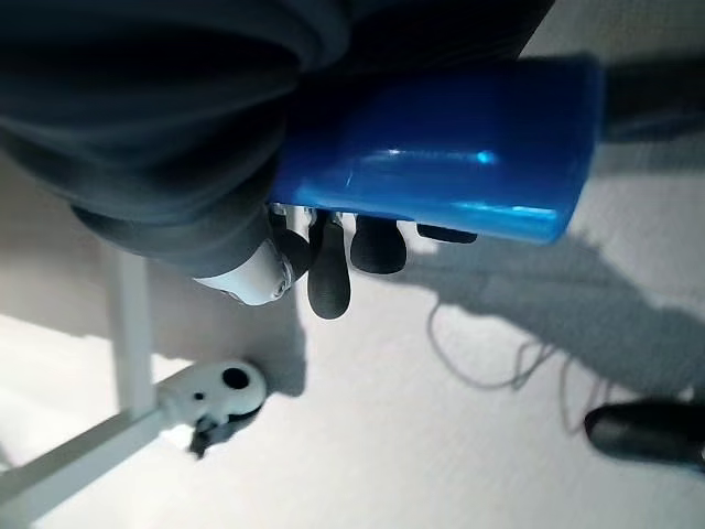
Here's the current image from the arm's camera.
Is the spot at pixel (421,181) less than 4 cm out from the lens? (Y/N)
N.

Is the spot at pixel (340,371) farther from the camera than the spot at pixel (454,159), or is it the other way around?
The spot at pixel (340,371), it's more distant.

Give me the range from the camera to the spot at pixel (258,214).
The depth is 7.9 cm.

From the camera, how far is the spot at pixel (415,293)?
Looks like 44.7 cm.

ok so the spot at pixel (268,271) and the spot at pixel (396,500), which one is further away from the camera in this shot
The spot at pixel (396,500) lies farther out.

